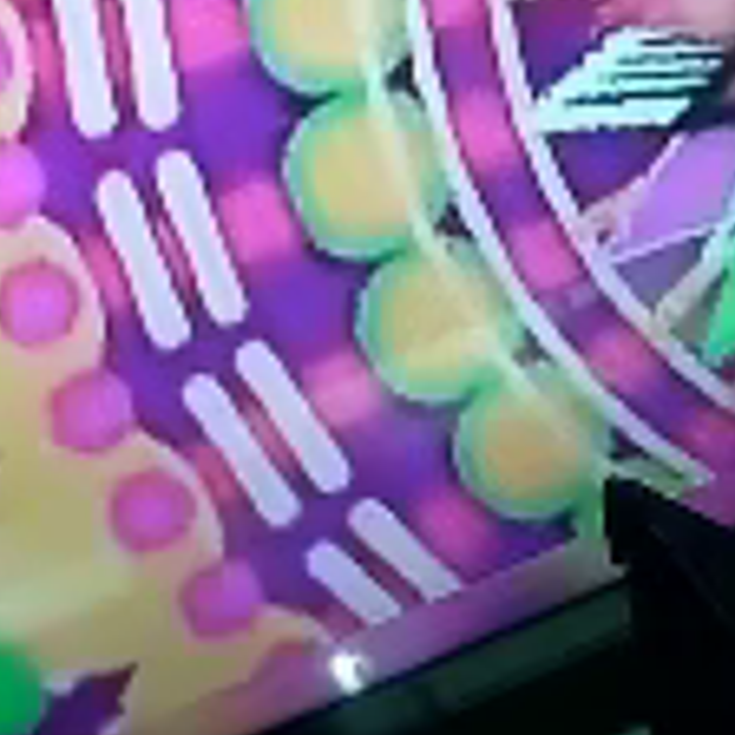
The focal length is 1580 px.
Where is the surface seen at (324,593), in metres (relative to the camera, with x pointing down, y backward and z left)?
(0.048, -0.339, 0.009)

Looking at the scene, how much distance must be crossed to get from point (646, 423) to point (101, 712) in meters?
0.131

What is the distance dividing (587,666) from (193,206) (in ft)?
0.445

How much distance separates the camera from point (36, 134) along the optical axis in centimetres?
30.2

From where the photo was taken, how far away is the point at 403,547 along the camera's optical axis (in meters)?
0.341

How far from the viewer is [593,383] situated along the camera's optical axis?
0.341m

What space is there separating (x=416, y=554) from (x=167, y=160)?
0.100m

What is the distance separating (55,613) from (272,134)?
4.28 inches

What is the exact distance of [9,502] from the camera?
1.047 ft

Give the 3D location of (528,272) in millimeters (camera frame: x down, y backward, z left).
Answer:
(-20, -332, -33)

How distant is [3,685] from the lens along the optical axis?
32.8 cm

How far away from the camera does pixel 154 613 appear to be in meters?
0.332

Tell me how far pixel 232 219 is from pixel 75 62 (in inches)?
1.74

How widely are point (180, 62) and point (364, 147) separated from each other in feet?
0.135

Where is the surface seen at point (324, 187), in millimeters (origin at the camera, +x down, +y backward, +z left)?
(-36, -317, 9)

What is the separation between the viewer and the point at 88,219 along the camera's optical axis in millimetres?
308

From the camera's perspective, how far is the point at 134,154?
307mm

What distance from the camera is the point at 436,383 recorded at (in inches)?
13.12
